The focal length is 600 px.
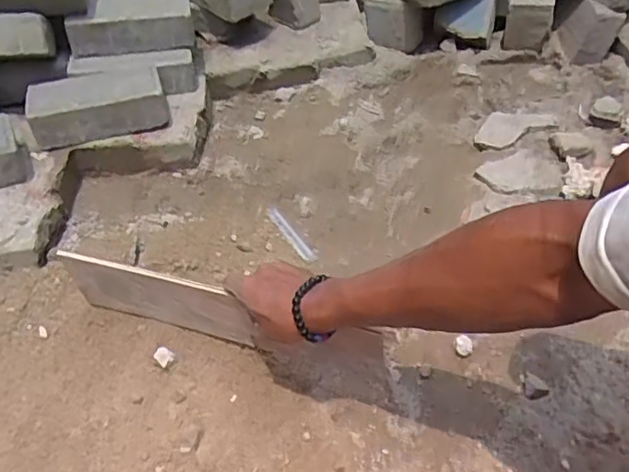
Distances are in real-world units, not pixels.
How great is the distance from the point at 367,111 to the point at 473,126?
0.184 meters

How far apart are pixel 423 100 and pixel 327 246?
366mm

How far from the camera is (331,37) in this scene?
111.7 cm

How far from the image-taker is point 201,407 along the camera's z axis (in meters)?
0.658

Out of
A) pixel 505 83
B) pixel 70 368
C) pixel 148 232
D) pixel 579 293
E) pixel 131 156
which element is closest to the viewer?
pixel 579 293

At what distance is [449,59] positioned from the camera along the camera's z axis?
3.619 feet

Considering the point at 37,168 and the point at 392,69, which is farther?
the point at 392,69

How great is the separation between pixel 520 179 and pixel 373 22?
17.46 inches

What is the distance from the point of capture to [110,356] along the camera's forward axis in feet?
2.330

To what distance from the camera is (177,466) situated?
24.42 inches

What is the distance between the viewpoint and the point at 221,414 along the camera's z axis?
2.140 ft

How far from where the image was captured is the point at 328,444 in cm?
64.4

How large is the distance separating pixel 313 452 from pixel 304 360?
0.106 meters

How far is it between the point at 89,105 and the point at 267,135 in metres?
0.293

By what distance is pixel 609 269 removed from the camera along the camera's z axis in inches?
13.05

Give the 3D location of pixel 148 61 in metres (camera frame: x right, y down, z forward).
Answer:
(-0.272, -0.287, 0.983)

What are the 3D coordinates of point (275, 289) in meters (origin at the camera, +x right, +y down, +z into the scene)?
(-0.038, 0.052, 0.574)

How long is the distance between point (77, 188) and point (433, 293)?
0.690 meters

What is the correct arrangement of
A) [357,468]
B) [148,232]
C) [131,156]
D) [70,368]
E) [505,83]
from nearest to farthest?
[357,468], [70,368], [148,232], [131,156], [505,83]

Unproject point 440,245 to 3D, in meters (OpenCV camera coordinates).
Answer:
(0.092, 0.007, 0.438)

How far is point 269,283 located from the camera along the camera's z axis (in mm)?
582

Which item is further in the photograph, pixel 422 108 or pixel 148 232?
pixel 422 108

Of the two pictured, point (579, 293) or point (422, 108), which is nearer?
point (579, 293)
